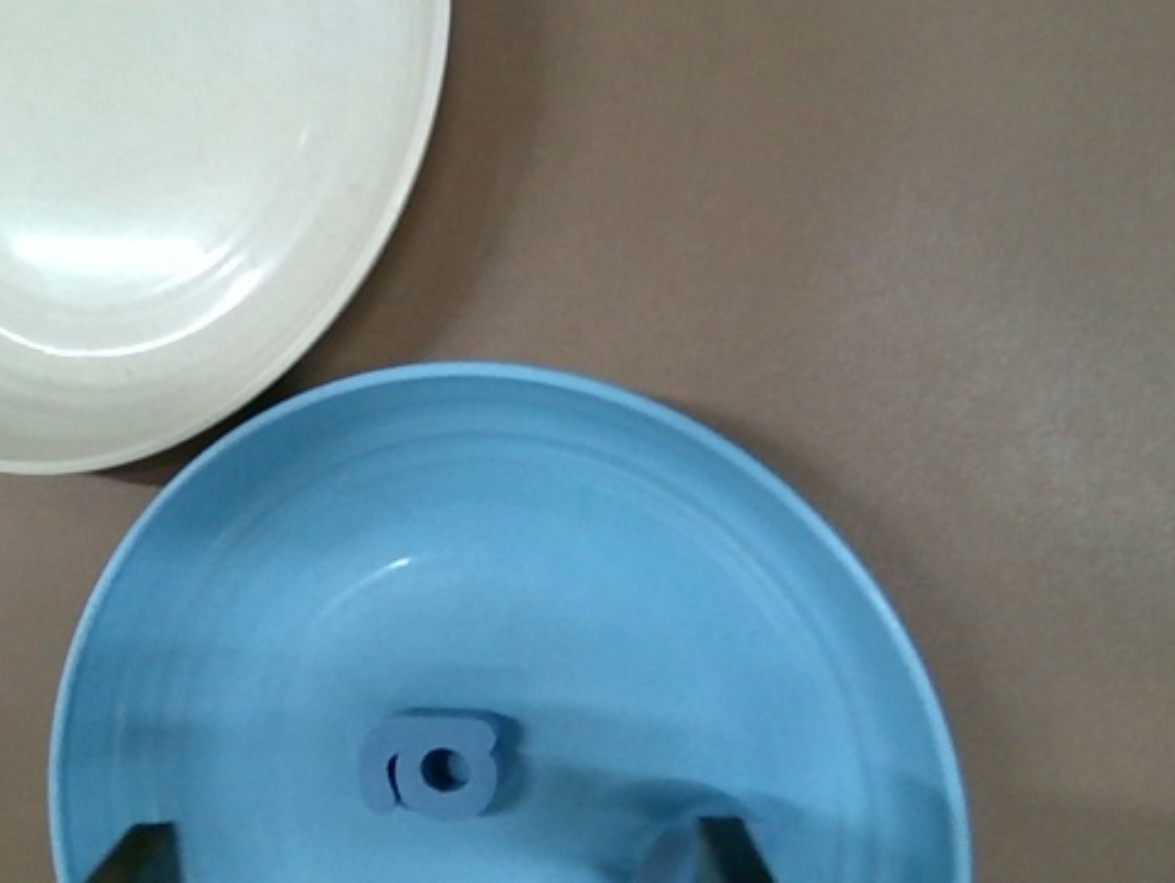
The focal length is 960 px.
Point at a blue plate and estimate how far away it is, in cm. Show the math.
Pixel: (522, 539)
Edges: (52, 721), (945, 721)
Apparent size = 945 - 52 = 893 px
True size: about 19.3 cm
Distance from the camera = focal length * true size / apparent size = 960 * 19.3 / 893 = 20.7 cm
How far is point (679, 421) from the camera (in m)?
0.183
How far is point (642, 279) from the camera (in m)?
0.213
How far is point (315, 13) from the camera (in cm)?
22.3
